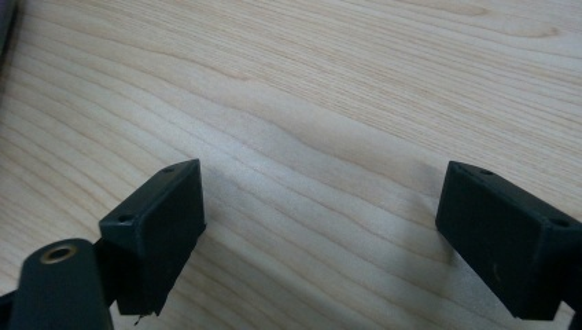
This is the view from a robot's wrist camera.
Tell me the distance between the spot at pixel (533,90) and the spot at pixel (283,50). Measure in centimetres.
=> It's about 11.1 cm.
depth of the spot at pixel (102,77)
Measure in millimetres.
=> Its depth is about 133 mm.
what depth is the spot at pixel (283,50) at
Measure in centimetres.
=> Depth: 14.0 cm.
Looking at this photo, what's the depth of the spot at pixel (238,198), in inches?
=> The spot at pixel (238,198) sits about 4.2 in away.
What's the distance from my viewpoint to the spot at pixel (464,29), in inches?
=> That's 5.7 in.
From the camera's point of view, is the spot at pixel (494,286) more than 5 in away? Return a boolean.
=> false
